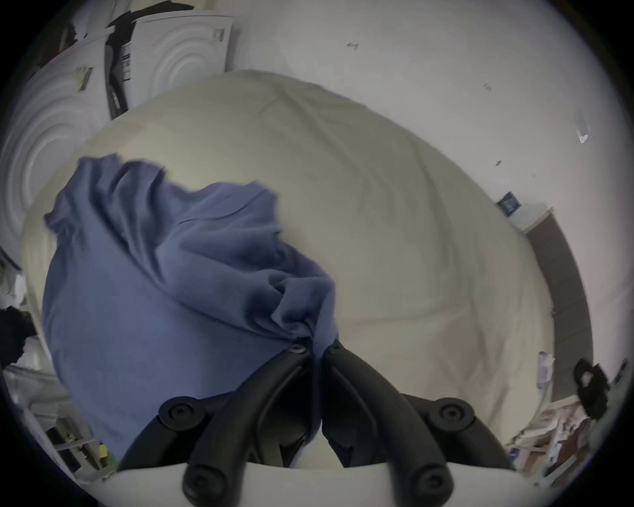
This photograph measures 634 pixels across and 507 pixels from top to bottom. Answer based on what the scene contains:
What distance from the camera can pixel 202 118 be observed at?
283 mm

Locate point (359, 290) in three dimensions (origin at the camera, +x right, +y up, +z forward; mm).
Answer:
(47, -41, 206)

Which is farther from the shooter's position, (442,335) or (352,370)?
(442,335)

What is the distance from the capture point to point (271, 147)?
28.4cm

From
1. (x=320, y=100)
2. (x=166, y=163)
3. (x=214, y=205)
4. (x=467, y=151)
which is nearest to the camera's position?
(x=214, y=205)

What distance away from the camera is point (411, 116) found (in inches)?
25.38

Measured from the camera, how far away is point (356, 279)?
21.1 centimetres

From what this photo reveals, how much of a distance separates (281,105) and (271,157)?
0.925 feet

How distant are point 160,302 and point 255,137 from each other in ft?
0.972

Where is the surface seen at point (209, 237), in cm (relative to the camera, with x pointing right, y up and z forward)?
(-9.4, 1.4, 14.9)

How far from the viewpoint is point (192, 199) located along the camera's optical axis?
6.94 inches

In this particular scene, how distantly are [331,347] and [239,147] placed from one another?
1.018 feet

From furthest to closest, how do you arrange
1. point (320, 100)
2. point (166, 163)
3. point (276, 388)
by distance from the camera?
1. point (320, 100)
2. point (166, 163)
3. point (276, 388)

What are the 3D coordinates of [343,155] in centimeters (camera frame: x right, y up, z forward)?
(5.1, 19.0, 33.6)

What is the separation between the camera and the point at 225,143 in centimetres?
25.8

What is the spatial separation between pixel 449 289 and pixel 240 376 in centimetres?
31.1

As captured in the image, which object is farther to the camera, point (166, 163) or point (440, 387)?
point (166, 163)

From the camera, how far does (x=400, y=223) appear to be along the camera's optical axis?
11.32 inches

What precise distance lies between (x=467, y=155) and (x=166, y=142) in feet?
3.784

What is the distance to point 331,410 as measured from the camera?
76mm

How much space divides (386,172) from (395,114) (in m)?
0.590

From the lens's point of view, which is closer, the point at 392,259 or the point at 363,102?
the point at 392,259

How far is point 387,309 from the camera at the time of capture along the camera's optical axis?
0.676 ft
